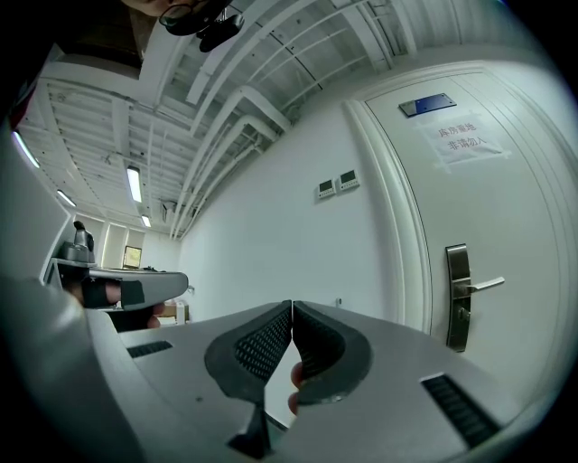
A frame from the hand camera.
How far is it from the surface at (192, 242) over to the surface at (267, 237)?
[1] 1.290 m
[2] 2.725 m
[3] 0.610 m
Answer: 2
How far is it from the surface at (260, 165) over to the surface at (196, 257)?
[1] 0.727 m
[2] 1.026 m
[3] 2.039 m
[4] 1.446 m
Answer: 3
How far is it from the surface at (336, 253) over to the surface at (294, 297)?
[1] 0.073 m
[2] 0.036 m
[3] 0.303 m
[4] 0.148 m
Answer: 3
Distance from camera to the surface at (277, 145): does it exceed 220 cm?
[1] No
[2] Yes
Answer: 1
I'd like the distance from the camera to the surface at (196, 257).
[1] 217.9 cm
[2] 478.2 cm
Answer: 1
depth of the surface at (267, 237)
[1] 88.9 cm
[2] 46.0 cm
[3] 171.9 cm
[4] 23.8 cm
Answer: 1
